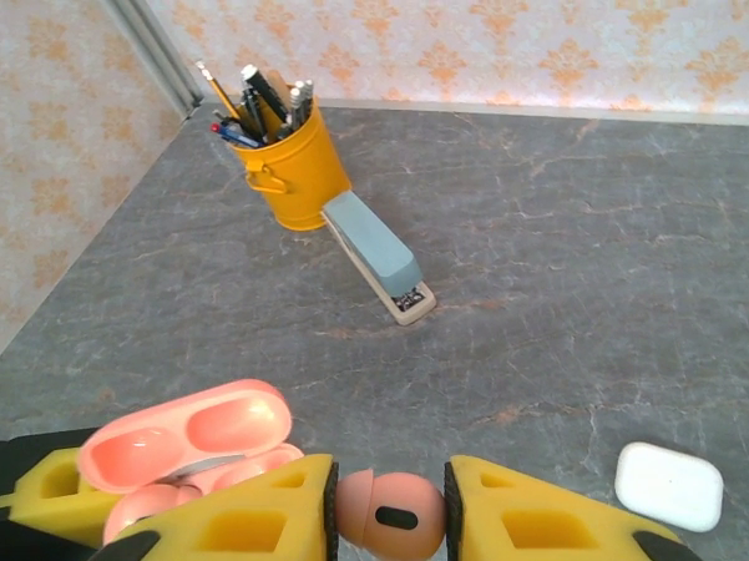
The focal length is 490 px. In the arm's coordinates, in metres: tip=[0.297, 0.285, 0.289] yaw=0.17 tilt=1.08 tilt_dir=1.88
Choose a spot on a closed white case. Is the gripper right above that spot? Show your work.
Closed white case: at (669, 484)
Spot straight below the gripper: (395, 478)
Gap right in the picture ~ 0.111 m
Gap up in the picture ~ 0.050 m
Picture right, in the arm's axes = (cos(yaw), sin(yaw)) = (cos(0.17), sin(0.17)) = (0.986, 0.169)
Picture up, in the arm's axes = (-sin(yaw), cos(yaw)) = (-0.169, 0.986)
Move = gap right * picture right + gap up * picture up = 0.111 * (0.986, 0.169) + 0.050 * (-0.169, 0.986) = (0.101, 0.068) m
Target = tip + move = (0.297, 0.285) + (0.101, 0.068) = (0.398, 0.353) m
Distance to move = sqrt(0.101**2 + 0.068**2) = 0.122 m
Lined up (within 0.02 m)? 0.122 >= 0.02, so no
